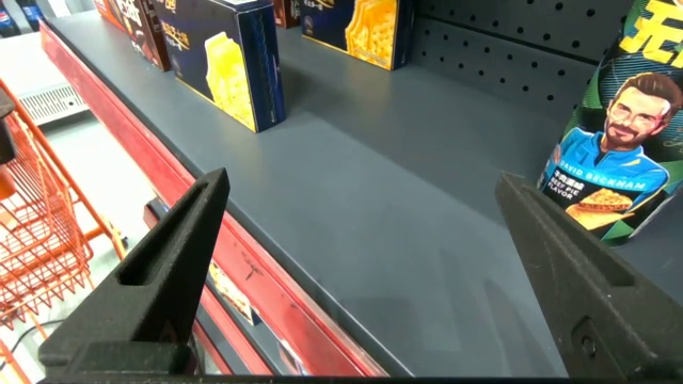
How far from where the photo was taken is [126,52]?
45.5 centimetres

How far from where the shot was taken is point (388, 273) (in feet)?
0.750

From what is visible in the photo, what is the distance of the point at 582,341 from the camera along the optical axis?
81 mm

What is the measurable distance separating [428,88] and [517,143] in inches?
4.79

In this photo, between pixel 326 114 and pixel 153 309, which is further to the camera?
pixel 326 114

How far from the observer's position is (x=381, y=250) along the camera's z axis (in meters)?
0.241

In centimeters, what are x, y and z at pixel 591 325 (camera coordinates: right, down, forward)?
(5.5, 2.9, 7.7)

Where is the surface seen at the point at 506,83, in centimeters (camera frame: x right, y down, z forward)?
(18.2, -12.2, 38.4)

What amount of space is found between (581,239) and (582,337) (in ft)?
0.080

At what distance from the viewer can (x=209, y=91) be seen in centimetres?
36.2

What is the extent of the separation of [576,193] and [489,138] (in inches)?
4.58

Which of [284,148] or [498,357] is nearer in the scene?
[498,357]

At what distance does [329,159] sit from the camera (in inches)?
12.12

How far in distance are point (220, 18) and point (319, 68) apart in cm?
16.5

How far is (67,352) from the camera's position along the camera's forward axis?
0.060m

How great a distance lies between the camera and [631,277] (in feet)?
0.257

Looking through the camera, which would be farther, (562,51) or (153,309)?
(562,51)
